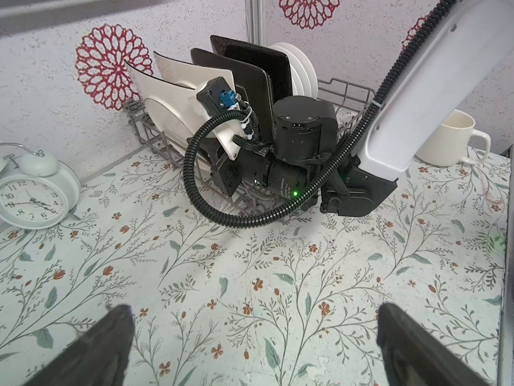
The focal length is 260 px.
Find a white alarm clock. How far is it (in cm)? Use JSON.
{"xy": [34, 184], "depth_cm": 41.3}
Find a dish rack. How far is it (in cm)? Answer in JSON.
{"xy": [261, 203], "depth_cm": 48.9}
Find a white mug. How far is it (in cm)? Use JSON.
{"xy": [442, 150], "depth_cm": 52.7}
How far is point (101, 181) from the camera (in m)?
0.551
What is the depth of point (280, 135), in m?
0.279
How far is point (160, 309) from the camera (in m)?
0.352
